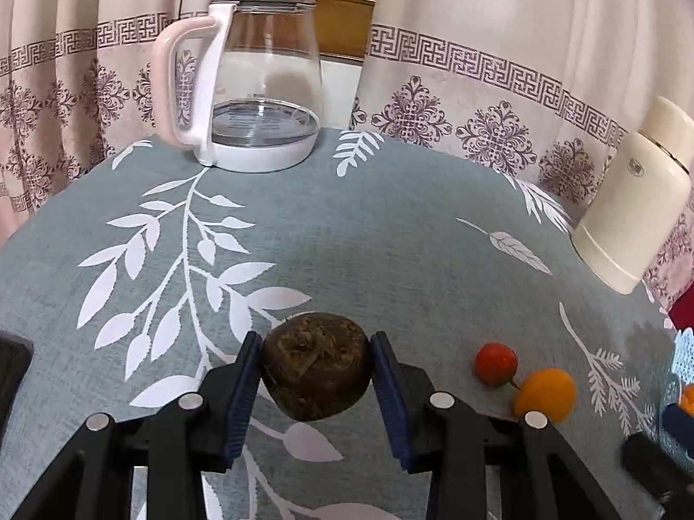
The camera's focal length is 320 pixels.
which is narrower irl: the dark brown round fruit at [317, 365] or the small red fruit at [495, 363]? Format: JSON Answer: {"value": "small red fruit"}
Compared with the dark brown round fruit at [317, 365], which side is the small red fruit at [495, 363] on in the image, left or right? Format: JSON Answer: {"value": "right"}
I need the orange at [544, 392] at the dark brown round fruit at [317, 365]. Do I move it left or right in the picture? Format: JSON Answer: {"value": "left"}
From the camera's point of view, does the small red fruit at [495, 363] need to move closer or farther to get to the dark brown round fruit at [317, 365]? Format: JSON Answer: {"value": "closer"}
